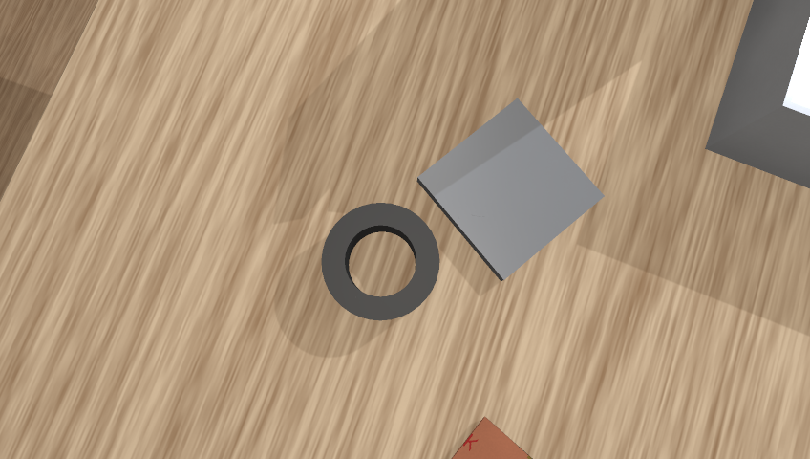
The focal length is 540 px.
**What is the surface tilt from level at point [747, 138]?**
About 90 deg

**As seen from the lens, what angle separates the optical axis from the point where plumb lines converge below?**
About 9 deg

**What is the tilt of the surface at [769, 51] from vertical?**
About 0 deg

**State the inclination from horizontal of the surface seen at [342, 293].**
About 0 deg

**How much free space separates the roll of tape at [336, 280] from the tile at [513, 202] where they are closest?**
About 13 mm

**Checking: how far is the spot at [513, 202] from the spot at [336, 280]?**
About 91 mm

